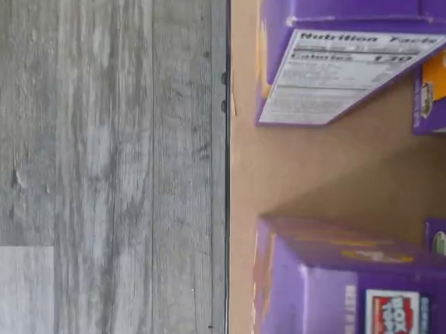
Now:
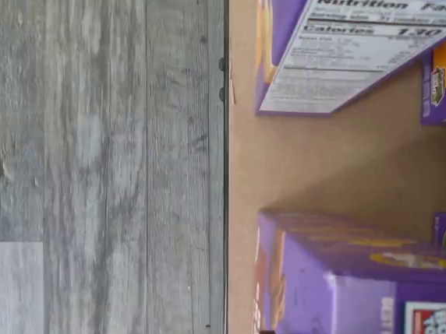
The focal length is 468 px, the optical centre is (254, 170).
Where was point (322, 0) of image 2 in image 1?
[304, 35]
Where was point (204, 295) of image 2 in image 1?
[207, 297]
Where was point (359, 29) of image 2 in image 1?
[339, 57]
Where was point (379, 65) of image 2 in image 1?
[363, 84]
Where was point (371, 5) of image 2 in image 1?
[346, 39]
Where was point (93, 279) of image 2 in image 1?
[101, 281]
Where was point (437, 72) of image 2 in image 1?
[426, 85]
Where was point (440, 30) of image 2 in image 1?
[411, 57]
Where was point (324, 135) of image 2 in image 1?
[320, 144]
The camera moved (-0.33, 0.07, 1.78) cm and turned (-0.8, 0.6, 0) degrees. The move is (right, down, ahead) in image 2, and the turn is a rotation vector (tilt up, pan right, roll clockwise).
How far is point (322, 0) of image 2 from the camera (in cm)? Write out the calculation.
Match in image 1: (304, 35)
Lens distortion: small
With the camera's turn undone = (304, 35) rotated by (0.8, -0.6, 0) degrees = (299, 28)
Disparity in y = 28 - 0 = 28 px
Pixels from centre = 28 - 170 = -142 px
Depth = (focal length · move down - pixels from centre · move ahead) / disparity = (468 · 0.07 - (-142) · 1.78) / 28 = (32.76 - (-252.76)) / 28 = 285.52 / 28 = 10.2 cm
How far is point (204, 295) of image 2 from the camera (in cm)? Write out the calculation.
Match in image 1: (207, 297)
Lens distortion: small
With the camera's turn undone = (207, 297) rotated by (0.8, -0.6, 0) degrees = (202, 290)
Disparity in y = 290 - 295 = -5 px, too small to triangulate
Depth ≈ 36.0 cm
